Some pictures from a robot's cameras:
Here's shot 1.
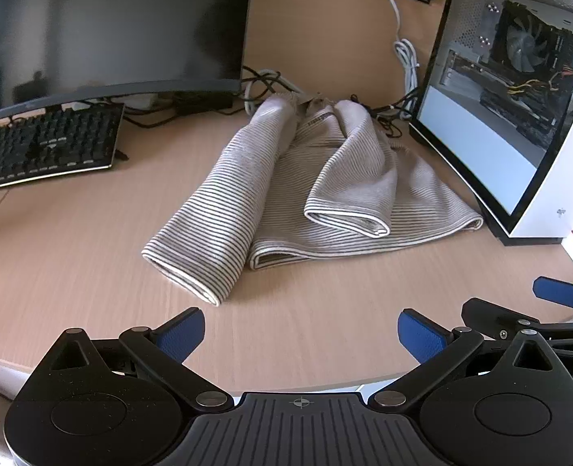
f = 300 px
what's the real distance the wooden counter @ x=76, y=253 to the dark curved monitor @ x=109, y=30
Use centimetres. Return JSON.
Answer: {"result_cm": 29.4}
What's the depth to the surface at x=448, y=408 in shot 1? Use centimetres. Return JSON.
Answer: {"result_cm": 5.0}
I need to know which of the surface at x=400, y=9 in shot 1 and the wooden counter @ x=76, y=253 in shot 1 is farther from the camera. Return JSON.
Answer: {"result": "surface at x=400, y=9 in shot 1"}
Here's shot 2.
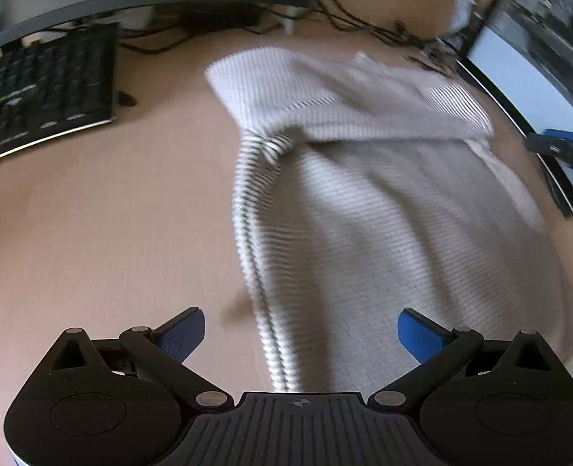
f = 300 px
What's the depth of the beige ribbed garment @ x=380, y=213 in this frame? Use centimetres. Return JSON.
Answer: {"result_cm": 19.9}
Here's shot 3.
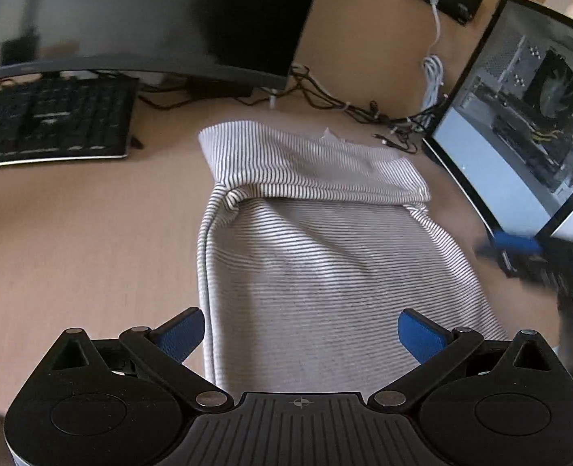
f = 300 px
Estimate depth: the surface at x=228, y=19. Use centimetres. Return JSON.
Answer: {"result_cm": 26.2}
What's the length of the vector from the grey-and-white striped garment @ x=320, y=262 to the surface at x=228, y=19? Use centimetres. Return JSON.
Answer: {"result_cm": 27.6}
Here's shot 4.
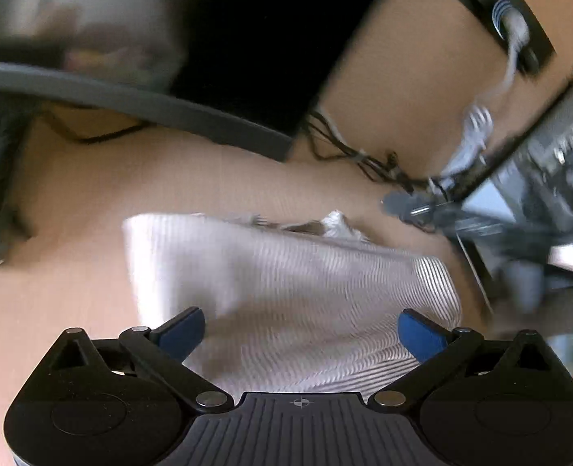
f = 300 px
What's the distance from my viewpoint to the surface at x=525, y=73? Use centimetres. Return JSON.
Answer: {"result_cm": 31.5}
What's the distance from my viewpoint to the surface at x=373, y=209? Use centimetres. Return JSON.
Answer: {"result_cm": 36.9}
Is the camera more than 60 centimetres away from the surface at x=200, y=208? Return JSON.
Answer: {"result": false}
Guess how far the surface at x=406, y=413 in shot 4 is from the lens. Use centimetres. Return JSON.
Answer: {"result_cm": 5.4}
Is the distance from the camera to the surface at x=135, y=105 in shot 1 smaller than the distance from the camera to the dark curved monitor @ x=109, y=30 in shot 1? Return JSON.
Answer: {"result": false}
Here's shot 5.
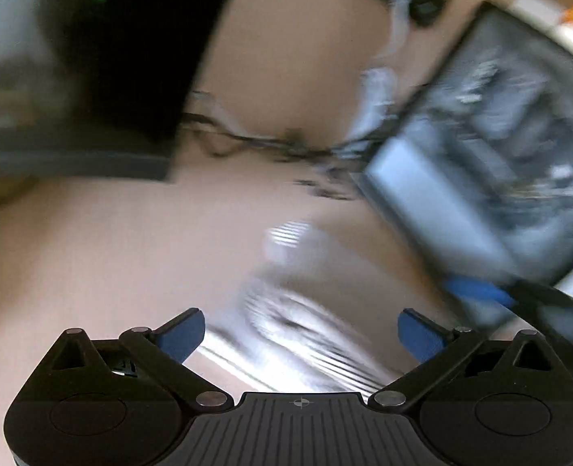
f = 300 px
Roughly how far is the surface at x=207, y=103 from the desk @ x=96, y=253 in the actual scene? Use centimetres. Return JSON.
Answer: {"result_cm": 23.9}
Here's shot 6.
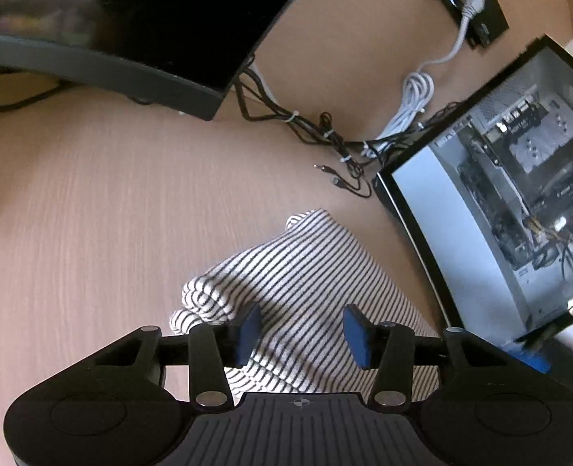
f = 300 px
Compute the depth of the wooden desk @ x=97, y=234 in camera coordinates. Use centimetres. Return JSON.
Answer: {"result_cm": 16.8}
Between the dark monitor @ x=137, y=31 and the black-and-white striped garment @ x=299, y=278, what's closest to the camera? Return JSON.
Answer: {"result": "dark monitor"}
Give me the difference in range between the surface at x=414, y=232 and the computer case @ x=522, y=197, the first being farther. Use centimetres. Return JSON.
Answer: {"result_cm": 11.4}
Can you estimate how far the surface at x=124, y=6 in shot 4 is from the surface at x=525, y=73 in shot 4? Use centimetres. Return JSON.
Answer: {"result_cm": 52.7}
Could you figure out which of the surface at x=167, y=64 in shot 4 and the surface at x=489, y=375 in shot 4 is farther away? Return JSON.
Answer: {"result": "surface at x=167, y=64 in shot 4"}
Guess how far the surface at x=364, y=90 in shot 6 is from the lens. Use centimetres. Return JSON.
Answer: {"result_cm": 40.8}
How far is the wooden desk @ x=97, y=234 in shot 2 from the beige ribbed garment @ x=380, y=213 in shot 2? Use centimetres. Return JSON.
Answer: {"result_cm": 19.3}
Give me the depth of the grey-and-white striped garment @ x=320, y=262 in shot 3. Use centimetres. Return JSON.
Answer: {"result_cm": 28.0}
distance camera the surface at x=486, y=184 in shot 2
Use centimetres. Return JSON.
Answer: {"result_cm": 25.4}
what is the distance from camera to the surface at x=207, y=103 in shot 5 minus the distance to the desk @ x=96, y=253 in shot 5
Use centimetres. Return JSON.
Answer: {"result_cm": 15.0}
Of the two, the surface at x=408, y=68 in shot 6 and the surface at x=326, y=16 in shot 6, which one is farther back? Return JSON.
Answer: {"result": "surface at x=408, y=68 in shot 6"}
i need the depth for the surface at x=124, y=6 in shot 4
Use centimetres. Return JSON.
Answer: {"result_cm": 9.7}
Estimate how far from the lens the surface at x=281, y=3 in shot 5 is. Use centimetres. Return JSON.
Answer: {"result_cm": 28.3}
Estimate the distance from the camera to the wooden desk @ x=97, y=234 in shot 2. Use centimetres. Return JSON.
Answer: {"result_cm": 17.3}
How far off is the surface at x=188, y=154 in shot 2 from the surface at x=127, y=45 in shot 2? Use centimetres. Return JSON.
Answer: {"result_cm": 21.9}
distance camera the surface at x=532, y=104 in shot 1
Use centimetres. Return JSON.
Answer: {"result_cm": 27.1}
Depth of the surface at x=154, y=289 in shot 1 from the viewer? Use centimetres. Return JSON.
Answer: {"result_cm": 24.8}
